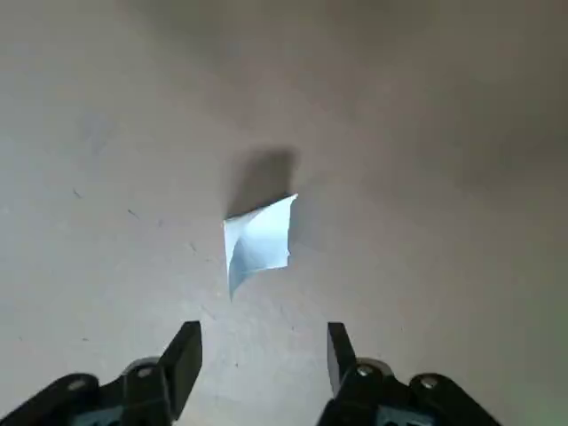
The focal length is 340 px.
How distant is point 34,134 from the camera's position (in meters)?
0.204

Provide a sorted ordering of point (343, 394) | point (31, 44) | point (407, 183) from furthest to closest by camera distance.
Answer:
1. point (407, 183)
2. point (31, 44)
3. point (343, 394)

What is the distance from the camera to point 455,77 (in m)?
0.219

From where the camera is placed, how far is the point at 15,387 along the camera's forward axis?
0.276 meters

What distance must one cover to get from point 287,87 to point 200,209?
3.87 inches

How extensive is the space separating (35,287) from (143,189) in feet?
0.366

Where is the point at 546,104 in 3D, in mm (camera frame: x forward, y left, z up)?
(233, -178, 75)

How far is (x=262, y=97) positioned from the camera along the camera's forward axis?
0.692ft

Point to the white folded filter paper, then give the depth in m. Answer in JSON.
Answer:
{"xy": [260, 240], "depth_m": 0.235}

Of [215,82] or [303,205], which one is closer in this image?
[215,82]

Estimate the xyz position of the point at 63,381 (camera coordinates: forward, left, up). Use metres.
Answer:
(0.098, 0.063, -0.048)

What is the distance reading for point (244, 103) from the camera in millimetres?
211

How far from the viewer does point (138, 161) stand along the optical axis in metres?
0.218

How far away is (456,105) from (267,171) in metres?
0.133

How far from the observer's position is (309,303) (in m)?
0.277

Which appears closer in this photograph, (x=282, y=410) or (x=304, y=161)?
(x=304, y=161)

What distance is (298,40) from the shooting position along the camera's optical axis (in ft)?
0.658

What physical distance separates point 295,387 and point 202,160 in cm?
22.2
